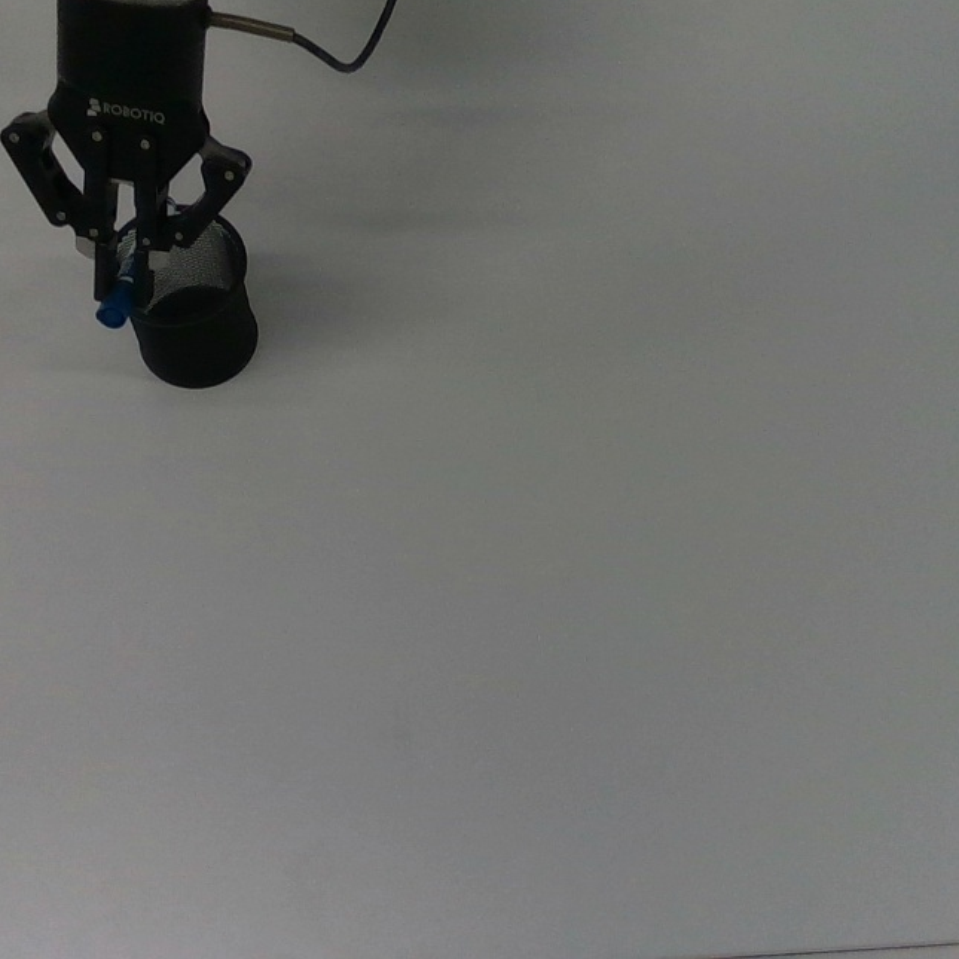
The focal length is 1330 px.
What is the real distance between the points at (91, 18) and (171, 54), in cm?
4.2
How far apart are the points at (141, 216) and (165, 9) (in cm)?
11.1
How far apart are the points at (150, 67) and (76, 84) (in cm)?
4.1
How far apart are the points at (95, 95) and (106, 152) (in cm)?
3.9
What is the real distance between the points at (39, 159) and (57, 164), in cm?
1.8
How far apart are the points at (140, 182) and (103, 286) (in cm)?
7.4
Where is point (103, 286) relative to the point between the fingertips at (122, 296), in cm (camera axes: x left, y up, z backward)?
0.8, 0.5, 1.2
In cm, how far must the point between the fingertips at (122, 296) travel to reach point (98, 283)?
1.9
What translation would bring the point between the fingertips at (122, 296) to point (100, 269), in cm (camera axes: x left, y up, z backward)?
0.7, 1.3, 2.0
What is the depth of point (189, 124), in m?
0.703
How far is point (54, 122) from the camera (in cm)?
70.7
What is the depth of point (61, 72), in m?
0.684
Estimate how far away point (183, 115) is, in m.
0.700
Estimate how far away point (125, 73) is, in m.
0.665
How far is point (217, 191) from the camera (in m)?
0.720
